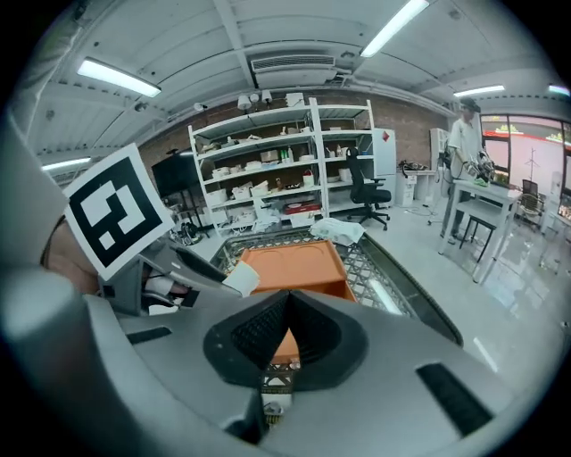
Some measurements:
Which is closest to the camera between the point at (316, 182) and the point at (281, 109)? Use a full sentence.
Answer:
In the depth comparison of the point at (316, 182) and the point at (281, 109), the closer one is the point at (281, 109).
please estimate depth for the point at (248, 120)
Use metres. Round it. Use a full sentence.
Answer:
Seen from the camera, the point at (248, 120) lies at a depth of 1.8 m.
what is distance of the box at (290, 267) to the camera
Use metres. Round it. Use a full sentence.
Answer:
Measured from the camera, the box at (290, 267) is 0.3 m away.
